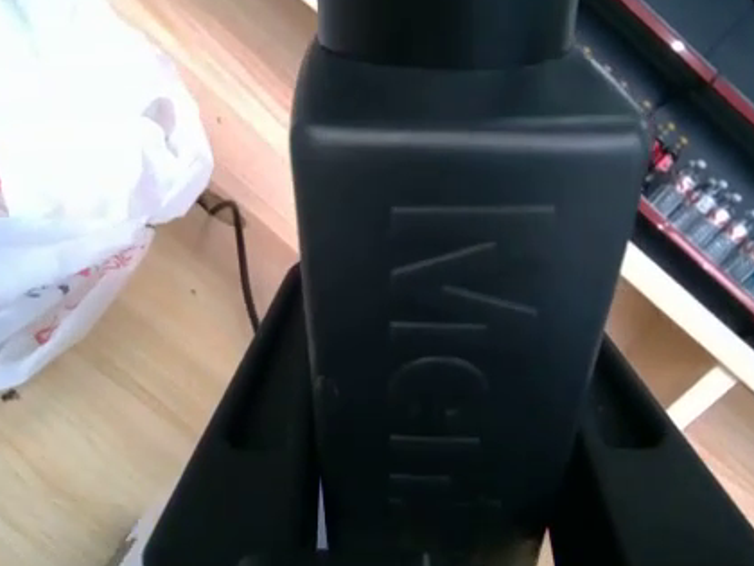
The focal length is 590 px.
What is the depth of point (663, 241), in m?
1.949
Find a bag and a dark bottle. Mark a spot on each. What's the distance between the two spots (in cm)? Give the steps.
Bag: pixel (9, 150), depth ~ 29.6 cm
Dark bottle: pixel (473, 137), depth ~ 5.5 cm
Offset in the image plane ~ 20.5 cm
Depth offset = 29.6 - 5.5 = 24.1 cm
Distance = sqrt(offset in the image plane**2 + depth offset**2) = sqrt(20.5**2 + 24.1**2) = 31.6 cm
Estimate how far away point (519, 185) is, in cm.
5.7
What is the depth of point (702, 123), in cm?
190.1
